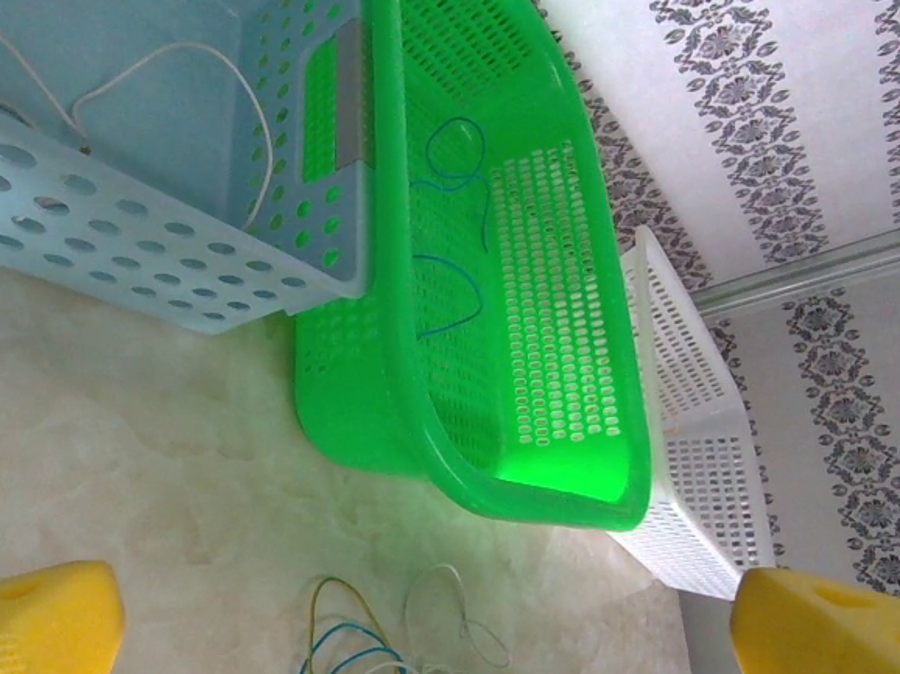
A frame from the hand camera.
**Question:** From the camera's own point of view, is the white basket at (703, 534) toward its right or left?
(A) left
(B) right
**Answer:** (B)

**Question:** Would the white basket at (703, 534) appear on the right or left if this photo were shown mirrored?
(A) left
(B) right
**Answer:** (A)

